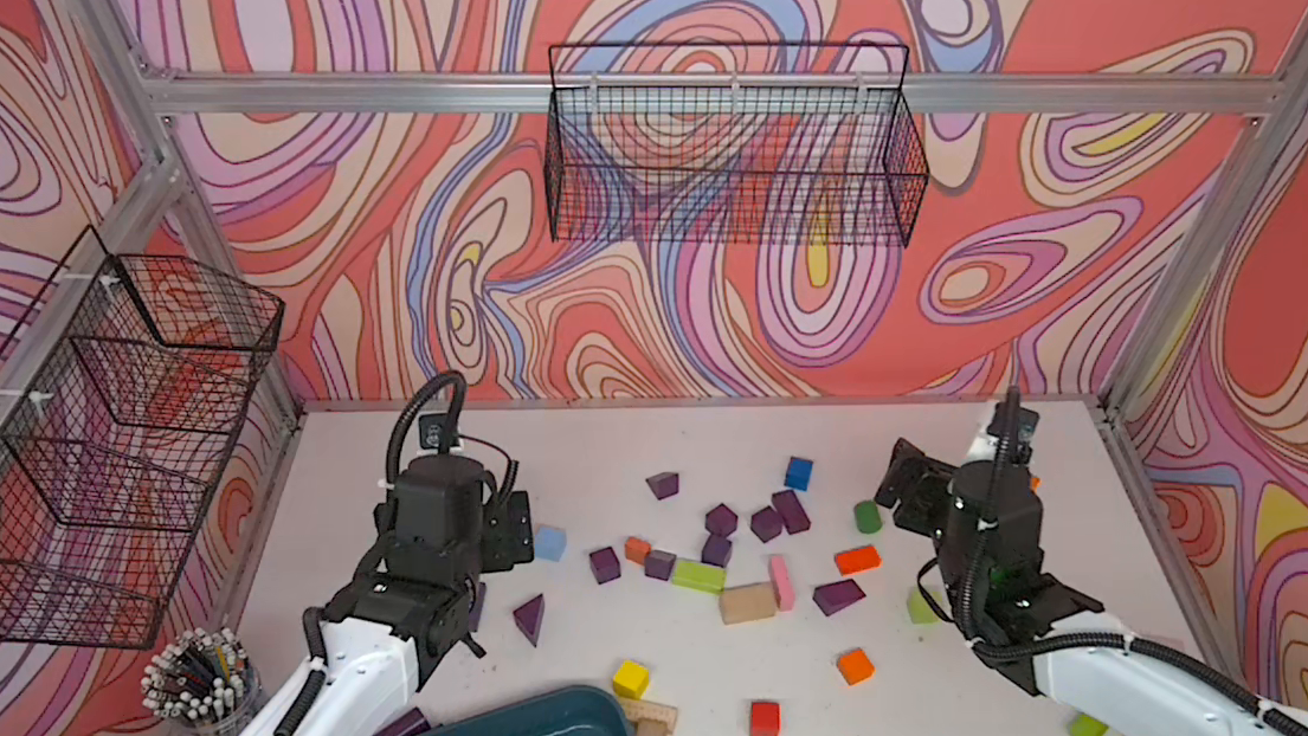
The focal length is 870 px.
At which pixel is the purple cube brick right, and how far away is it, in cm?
(793, 515), 109.6 cm
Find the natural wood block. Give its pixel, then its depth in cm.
(742, 604), 101.7 cm
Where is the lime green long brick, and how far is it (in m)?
(709, 579), 1.039 m
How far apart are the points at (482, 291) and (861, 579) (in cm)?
60.2
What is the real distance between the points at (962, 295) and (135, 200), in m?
0.966
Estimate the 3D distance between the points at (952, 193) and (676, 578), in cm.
56.2
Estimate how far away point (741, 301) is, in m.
1.146
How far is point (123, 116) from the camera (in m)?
0.897
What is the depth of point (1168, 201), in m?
1.032
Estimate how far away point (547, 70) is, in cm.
86.5
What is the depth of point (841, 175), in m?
1.017
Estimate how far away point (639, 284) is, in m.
1.126
